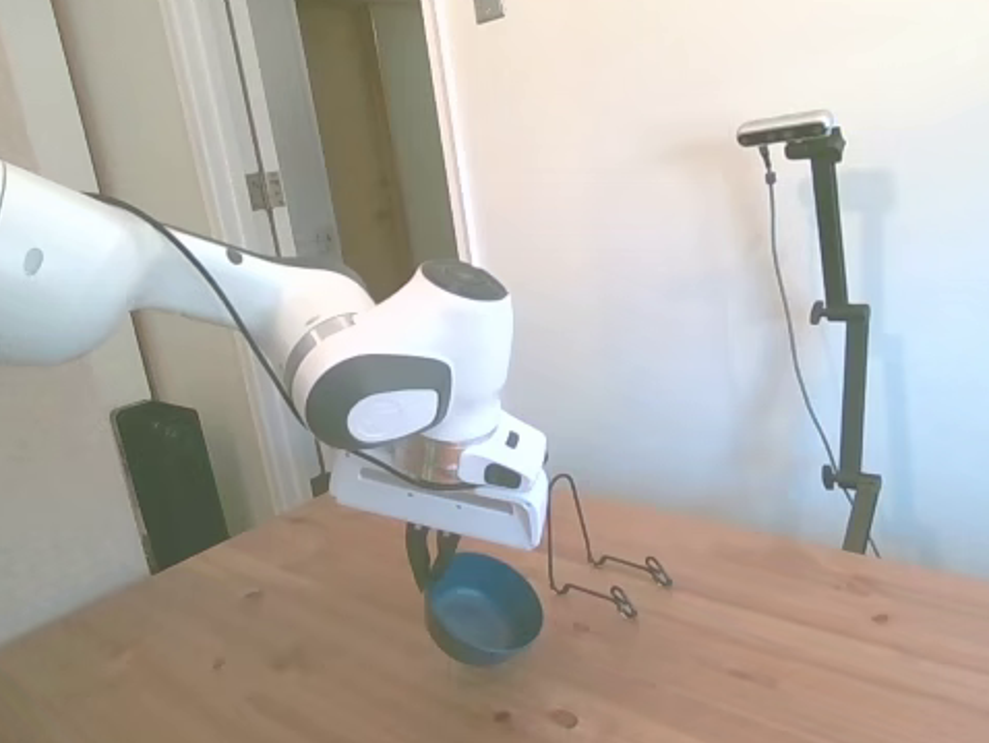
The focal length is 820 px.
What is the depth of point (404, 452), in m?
0.680
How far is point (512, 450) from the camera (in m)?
0.687
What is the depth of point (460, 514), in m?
0.727
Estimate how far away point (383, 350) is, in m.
0.580
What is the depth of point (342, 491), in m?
0.740
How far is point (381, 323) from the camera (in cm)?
58.8
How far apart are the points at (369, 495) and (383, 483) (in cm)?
2.2
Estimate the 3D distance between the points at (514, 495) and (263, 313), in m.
0.252
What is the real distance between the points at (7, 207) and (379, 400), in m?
0.251
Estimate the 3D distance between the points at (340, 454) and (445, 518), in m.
0.110
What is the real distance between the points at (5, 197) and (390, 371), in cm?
24.9
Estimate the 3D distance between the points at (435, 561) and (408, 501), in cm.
7.9
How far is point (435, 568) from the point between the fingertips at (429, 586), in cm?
4.2
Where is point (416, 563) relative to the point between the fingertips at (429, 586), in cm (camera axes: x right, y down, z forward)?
-0.8, -3.0, -2.9
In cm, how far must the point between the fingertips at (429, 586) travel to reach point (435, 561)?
5.0
